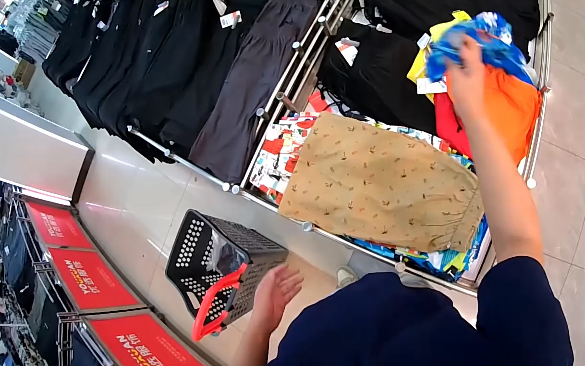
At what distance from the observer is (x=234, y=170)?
848 mm

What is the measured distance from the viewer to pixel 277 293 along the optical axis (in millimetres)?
597

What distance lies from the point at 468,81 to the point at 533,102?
0.448 m

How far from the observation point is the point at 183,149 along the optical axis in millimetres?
952

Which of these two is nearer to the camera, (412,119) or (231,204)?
(412,119)

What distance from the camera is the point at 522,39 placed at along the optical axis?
2.164ft

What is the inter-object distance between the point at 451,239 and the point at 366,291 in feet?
0.772

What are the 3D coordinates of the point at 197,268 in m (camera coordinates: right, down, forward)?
(-0.496, 0.440, 1.427)

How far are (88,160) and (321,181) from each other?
97.88 inches

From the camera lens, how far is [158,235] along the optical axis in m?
1.933

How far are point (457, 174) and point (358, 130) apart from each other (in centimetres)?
26.9

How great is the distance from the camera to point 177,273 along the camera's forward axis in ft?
4.261

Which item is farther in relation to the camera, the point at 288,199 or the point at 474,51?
the point at 288,199

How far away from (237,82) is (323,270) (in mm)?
974

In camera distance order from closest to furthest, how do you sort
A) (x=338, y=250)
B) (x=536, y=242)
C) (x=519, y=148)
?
(x=536, y=242) → (x=519, y=148) → (x=338, y=250)

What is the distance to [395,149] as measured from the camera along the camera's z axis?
0.680m

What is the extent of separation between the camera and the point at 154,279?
184.0cm

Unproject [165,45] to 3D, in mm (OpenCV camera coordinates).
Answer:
(-571, -567, 1094)

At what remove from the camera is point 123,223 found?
2.101 metres

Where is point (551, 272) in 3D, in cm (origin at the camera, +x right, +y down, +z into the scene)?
(131.9, 52.2, 104.7)

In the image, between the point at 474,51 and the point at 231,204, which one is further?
the point at 231,204

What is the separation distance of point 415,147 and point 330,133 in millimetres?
217

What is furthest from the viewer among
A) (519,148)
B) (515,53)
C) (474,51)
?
(519,148)
